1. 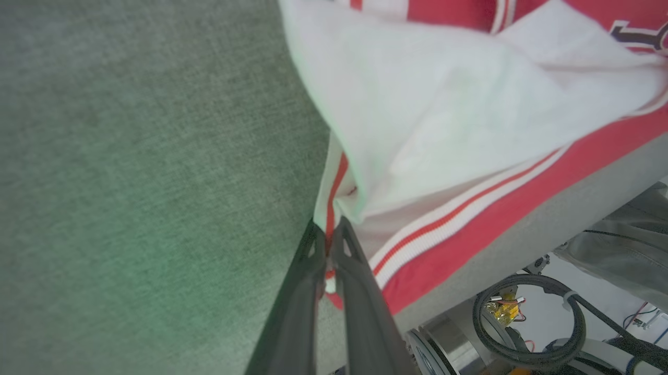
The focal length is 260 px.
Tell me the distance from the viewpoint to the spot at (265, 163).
0.090 m
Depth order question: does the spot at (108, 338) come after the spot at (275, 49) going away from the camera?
yes
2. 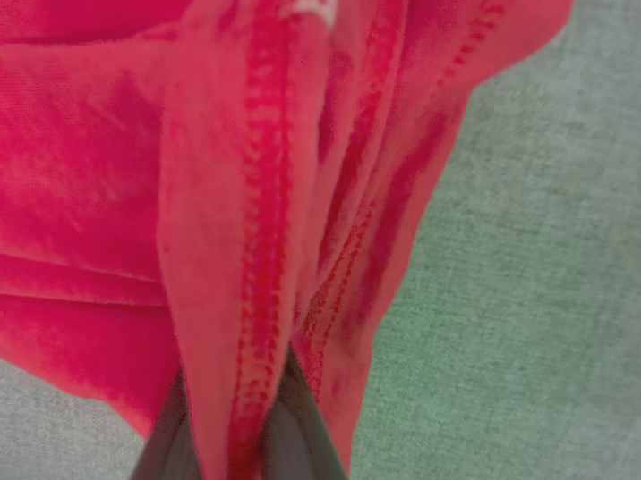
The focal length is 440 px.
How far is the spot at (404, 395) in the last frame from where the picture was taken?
0.112 m
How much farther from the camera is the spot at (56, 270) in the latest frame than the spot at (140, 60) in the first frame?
0.024 m
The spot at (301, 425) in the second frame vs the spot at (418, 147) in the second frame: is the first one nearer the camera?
yes
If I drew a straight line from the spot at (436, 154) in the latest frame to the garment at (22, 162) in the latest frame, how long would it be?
0.085 m
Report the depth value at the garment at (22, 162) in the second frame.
0.085 m
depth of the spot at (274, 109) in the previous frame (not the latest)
0.084 m
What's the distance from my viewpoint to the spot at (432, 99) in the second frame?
0.084 m
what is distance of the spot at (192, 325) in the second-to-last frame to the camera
0.109 m
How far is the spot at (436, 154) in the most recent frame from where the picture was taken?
0.089 m
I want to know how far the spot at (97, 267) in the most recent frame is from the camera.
0.093 m
